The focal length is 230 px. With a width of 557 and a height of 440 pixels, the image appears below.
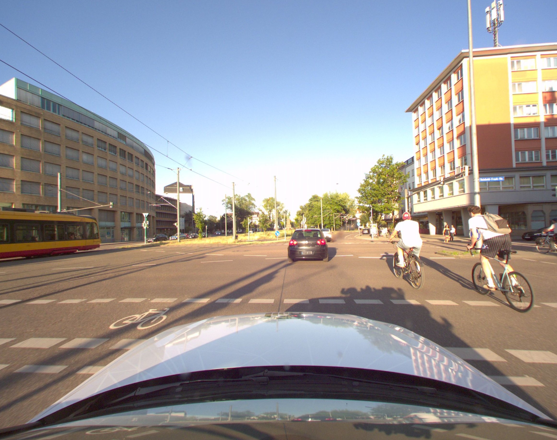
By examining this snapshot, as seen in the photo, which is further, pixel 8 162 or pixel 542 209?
pixel 8 162

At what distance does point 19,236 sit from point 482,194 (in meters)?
43.9

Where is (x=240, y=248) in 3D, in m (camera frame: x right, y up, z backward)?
(-3.11, -2.32, -19.51)

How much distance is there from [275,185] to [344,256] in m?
33.3

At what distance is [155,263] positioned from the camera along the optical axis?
11163 mm

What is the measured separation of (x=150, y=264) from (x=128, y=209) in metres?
53.1

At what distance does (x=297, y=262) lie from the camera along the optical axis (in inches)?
385

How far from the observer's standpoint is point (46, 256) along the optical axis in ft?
61.8

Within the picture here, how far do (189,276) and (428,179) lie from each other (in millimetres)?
41759

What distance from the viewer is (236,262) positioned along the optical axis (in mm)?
10363

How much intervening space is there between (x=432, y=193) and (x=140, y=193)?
64842 mm

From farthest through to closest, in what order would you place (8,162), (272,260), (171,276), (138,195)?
(138,195) > (8,162) > (272,260) > (171,276)

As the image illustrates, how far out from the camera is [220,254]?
47.2 feet

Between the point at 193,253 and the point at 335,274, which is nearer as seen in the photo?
the point at 335,274

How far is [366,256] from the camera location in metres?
11.1

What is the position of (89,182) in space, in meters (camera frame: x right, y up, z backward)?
(-36.13, 6.97, -45.18)

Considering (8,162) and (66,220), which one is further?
(8,162)

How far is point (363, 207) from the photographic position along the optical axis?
50.1 metres

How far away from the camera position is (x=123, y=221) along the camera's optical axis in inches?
2138

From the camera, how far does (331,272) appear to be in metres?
7.56

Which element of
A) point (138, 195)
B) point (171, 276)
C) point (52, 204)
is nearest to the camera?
point (171, 276)

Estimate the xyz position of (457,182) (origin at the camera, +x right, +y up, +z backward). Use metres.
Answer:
(23.57, 4.84, -30.41)

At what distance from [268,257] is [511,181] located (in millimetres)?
33579
